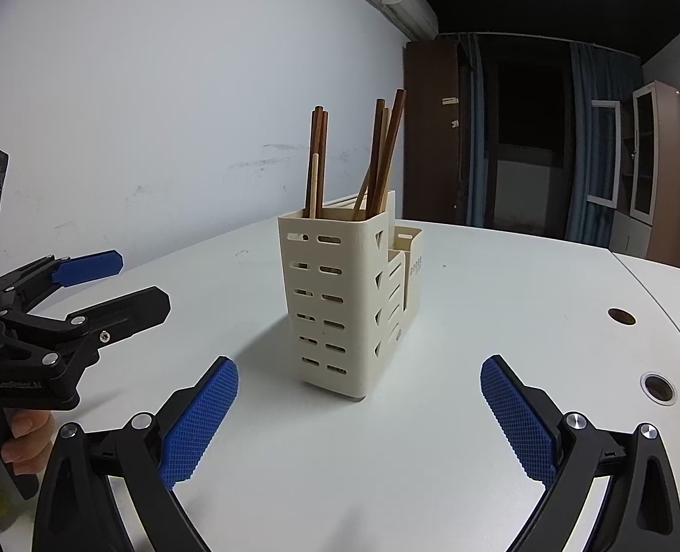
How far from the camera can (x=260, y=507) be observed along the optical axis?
165 millimetres

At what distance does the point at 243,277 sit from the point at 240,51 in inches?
33.85

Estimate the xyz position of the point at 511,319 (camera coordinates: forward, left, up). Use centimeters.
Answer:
(38.2, -24.4, -6.3)

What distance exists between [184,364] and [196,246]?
54.0 centimetres

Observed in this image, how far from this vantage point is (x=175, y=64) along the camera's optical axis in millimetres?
639

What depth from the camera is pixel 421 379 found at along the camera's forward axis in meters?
0.293

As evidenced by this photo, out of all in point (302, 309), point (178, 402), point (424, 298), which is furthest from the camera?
point (424, 298)

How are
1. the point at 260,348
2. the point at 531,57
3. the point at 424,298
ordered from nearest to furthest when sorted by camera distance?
the point at 260,348 < the point at 424,298 < the point at 531,57

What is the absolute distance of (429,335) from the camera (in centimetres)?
36.4

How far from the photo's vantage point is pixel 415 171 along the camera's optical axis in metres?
2.259

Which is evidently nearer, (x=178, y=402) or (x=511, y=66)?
(x=178, y=402)

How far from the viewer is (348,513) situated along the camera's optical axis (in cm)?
16.2

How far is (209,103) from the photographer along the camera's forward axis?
79.3 centimetres

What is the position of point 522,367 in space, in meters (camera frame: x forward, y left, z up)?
(0.286, -0.204, -0.104)

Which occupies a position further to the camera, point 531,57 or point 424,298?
point 531,57

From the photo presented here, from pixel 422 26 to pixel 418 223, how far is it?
86.85 inches

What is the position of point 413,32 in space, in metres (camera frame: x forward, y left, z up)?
(1.917, -0.590, 2.094)

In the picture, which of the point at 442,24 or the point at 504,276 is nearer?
the point at 504,276

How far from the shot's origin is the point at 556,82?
2072 mm

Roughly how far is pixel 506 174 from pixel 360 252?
346.5 centimetres

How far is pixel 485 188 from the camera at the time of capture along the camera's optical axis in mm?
2864

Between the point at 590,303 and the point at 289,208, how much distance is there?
1.123m

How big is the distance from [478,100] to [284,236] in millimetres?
3234
